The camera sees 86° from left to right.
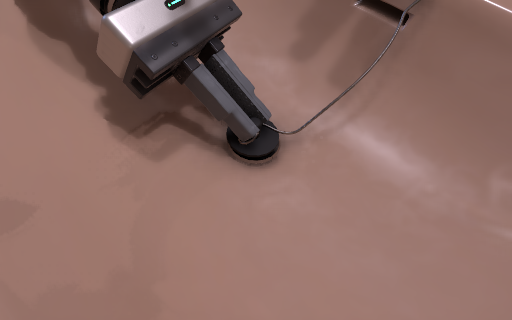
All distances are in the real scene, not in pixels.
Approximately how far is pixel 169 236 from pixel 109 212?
4.0 cm

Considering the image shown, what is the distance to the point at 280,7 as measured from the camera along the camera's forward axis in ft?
1.089

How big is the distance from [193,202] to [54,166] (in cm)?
9.4

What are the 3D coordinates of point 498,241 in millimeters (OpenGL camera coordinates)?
(168, -56, -189)

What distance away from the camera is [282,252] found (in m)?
0.202

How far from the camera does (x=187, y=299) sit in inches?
5.79

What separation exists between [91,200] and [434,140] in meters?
0.278

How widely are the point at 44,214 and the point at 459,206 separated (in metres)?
0.274

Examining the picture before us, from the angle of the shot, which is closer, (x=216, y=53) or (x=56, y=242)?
(x=56, y=242)

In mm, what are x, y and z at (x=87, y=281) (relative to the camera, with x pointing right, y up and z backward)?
(-72, -52, -116)

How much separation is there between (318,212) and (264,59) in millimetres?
200

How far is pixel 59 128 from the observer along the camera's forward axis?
202mm

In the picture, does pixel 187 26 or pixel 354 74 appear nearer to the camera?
pixel 187 26

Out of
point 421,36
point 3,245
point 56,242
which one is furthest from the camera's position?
point 421,36

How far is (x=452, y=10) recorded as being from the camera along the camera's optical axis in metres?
0.240

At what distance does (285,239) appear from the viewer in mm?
210

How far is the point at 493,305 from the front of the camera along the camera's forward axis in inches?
6.33

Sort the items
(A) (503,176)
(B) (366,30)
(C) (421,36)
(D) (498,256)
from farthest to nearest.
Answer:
1. (B) (366,30)
2. (C) (421,36)
3. (A) (503,176)
4. (D) (498,256)

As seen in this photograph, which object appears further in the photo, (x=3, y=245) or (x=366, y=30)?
(x=366, y=30)

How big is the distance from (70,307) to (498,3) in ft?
1.127

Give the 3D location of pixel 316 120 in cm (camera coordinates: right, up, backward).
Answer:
(6.5, 4.2, -29.1)

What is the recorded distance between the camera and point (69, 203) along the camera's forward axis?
150 millimetres

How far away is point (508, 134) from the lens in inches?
8.54
